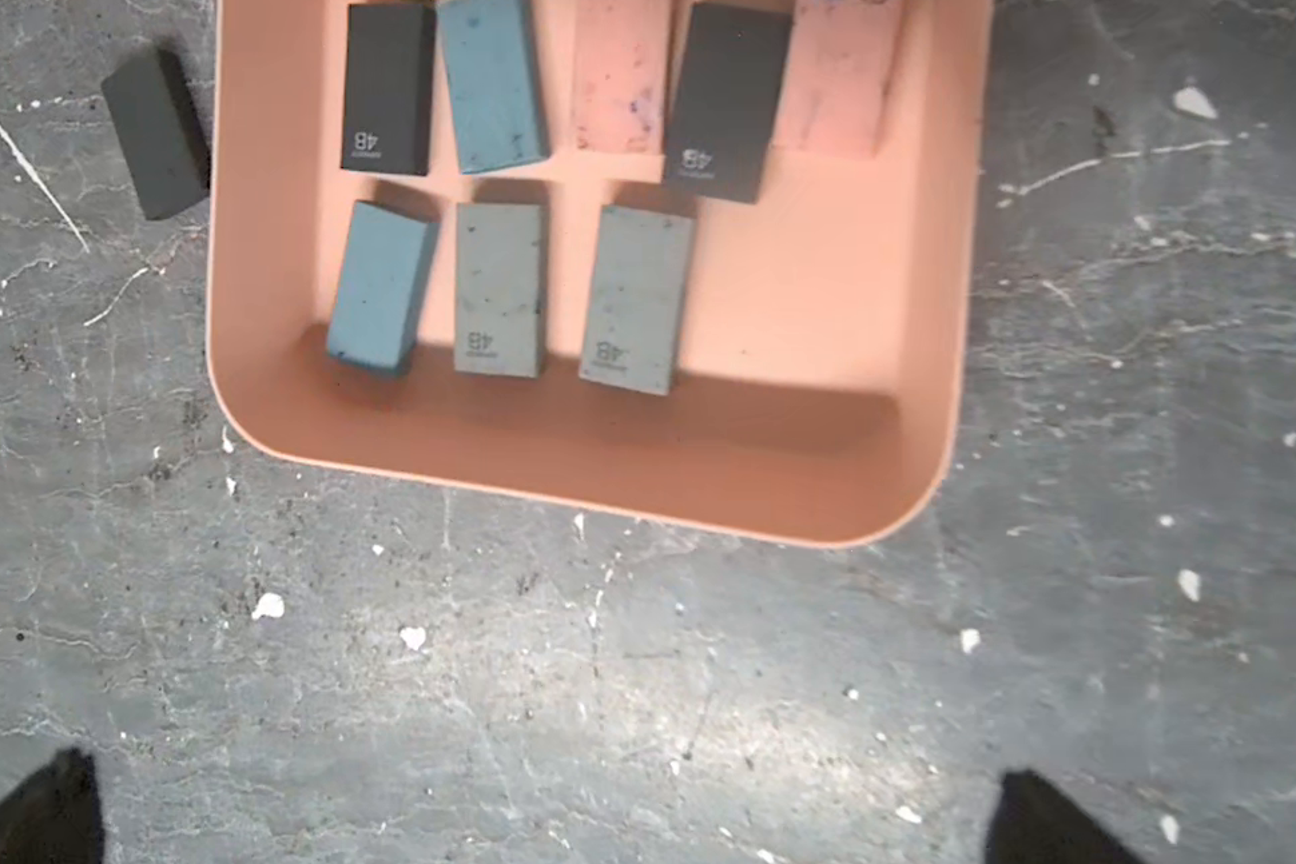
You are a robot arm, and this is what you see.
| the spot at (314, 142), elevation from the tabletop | 0 millimetres |
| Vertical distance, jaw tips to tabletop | 159 millimetres |
